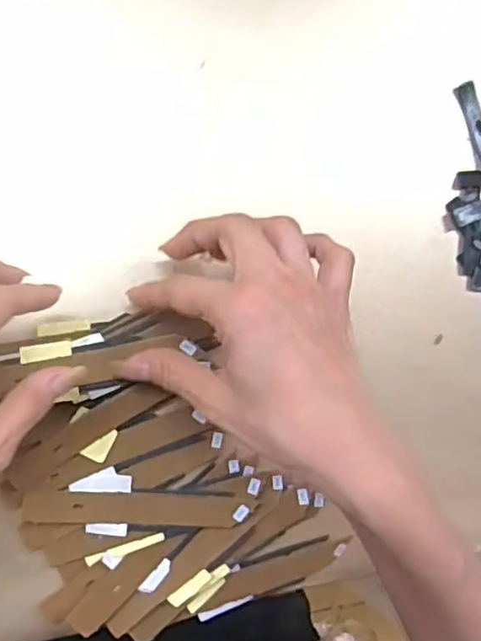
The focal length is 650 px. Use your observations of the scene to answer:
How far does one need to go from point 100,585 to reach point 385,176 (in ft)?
0.93

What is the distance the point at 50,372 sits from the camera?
0.29m

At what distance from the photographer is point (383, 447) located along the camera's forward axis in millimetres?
277

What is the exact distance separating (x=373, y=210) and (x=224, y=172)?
0.300 feet

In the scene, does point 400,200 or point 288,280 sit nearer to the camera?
point 288,280

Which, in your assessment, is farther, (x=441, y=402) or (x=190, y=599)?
(x=441, y=402)

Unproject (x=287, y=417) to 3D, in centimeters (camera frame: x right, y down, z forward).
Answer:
(1.9, 4.0, 26.9)

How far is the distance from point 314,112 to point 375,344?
138 millimetres

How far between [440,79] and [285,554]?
0.952 ft

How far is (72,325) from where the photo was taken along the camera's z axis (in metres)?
0.34

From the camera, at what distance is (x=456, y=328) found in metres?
0.41

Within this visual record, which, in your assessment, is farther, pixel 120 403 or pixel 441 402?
pixel 441 402

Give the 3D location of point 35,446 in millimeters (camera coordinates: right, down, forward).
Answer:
(-108, 66, 327)

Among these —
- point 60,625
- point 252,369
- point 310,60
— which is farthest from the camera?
point 310,60

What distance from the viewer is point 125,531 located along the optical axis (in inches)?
13.31

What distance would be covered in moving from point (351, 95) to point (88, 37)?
152 millimetres

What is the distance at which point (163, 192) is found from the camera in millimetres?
362

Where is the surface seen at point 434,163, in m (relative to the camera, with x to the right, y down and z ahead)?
(0.111, -0.090, 0.408)

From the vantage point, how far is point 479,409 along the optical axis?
41.3 cm

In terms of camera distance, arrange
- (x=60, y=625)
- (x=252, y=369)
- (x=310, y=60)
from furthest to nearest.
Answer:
1. (x=310, y=60)
2. (x=60, y=625)
3. (x=252, y=369)

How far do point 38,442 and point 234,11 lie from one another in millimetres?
259

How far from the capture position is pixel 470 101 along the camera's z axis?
0.41 m

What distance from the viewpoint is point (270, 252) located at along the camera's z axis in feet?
0.99
